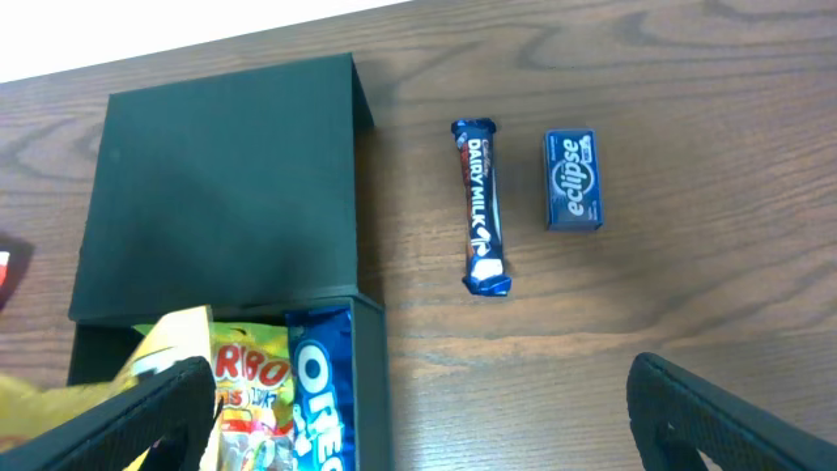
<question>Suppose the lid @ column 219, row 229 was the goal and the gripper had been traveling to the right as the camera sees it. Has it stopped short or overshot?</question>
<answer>overshot</answer>
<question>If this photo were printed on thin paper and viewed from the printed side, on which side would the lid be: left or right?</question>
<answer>left</answer>
